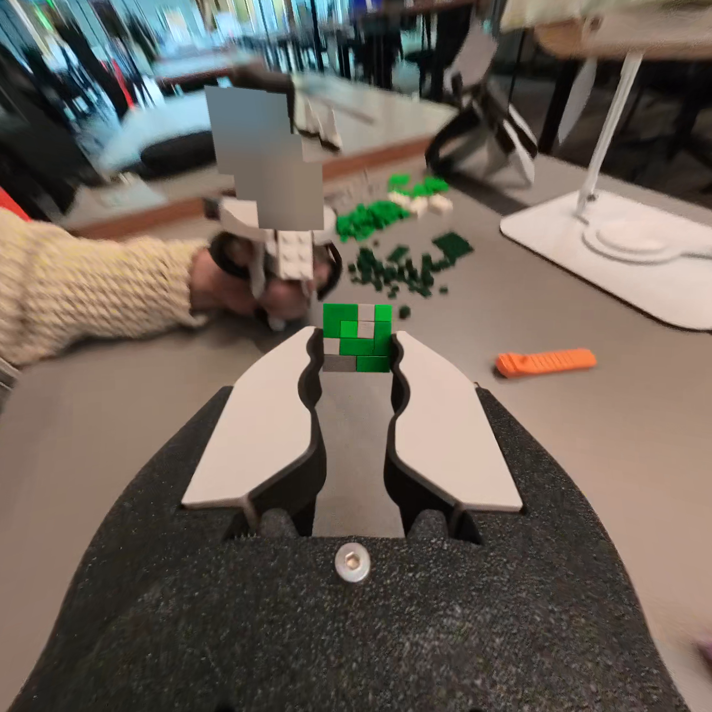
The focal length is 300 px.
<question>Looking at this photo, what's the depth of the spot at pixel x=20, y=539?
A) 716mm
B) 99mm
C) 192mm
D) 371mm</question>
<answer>C) 192mm</answer>
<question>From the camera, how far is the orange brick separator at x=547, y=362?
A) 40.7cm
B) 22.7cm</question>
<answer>B) 22.7cm</answer>
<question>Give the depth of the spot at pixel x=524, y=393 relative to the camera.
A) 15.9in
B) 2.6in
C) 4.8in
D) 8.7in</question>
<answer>D) 8.7in</answer>
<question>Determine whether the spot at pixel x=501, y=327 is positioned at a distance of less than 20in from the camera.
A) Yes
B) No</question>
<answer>A) Yes</answer>
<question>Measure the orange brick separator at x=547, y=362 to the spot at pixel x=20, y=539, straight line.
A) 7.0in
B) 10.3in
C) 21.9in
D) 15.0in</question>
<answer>D) 15.0in</answer>
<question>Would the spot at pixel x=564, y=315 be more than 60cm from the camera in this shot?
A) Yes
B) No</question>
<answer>B) No</answer>
